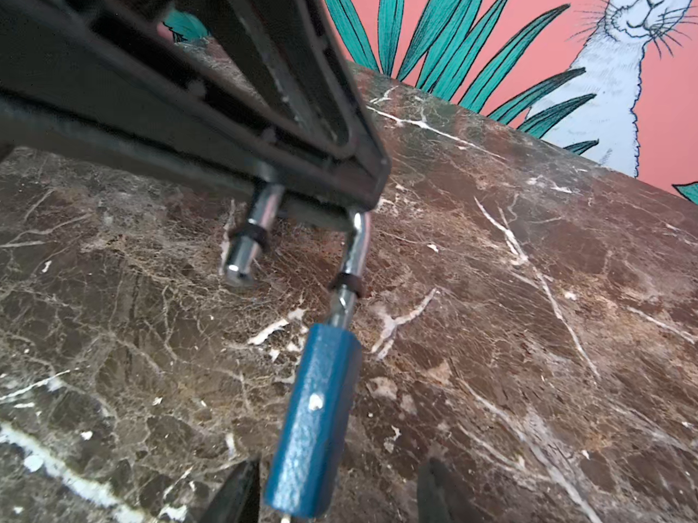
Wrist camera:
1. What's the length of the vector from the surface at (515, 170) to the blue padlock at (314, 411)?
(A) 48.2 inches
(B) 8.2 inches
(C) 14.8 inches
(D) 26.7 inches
(C) 14.8 inches
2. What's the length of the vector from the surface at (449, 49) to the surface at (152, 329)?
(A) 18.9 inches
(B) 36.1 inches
(A) 18.9 inches
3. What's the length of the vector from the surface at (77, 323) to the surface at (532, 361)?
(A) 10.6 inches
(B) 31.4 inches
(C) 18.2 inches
(A) 10.6 inches
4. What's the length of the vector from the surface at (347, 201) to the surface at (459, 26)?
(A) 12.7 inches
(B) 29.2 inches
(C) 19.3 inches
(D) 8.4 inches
(C) 19.3 inches
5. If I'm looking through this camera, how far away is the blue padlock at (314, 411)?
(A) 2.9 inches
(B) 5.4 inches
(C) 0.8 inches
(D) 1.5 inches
(A) 2.9 inches
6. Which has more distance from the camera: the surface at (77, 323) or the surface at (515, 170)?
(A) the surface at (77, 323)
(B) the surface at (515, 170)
(B) the surface at (515, 170)
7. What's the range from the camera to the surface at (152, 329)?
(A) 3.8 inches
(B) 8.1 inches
(B) 8.1 inches
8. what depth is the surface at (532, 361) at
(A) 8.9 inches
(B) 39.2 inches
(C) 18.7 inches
(A) 8.9 inches
